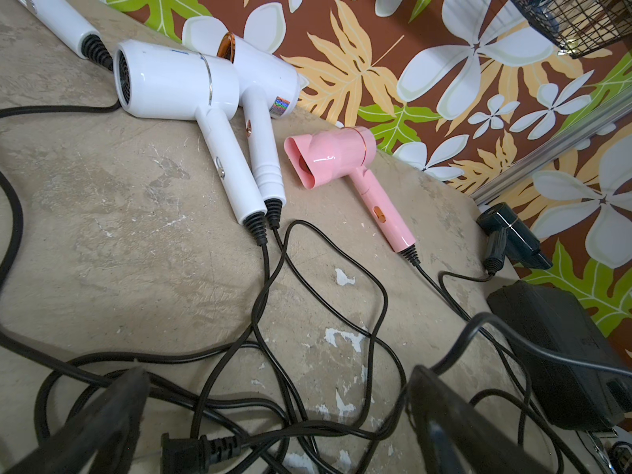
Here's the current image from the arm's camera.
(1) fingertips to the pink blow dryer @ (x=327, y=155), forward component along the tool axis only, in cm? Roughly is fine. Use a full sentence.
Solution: Measured along the approach axis, the fingertips are short of the pink blow dryer @ (x=327, y=155) by 29 cm.
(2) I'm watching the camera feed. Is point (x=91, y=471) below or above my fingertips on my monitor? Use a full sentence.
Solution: In the 2D image, point (x=91, y=471) is below the fingertips.
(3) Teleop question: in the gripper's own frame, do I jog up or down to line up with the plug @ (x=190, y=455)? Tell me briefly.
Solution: Move down.
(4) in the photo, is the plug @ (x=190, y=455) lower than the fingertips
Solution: Yes.
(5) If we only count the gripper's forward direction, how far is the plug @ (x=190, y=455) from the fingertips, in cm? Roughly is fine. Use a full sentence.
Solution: The approach depth from the fingertips to the plug @ (x=190, y=455) is about 2 cm.
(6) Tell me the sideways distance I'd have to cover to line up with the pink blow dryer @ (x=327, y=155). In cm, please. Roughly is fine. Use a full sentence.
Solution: The left/right displacement of the pink blow dryer @ (x=327, y=155) relative to the tool tip is 6 cm right.
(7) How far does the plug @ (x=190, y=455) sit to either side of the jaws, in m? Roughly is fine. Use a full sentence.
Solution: The TCP must translate sideways to align with the plug @ (x=190, y=455), by 0.05 m left.
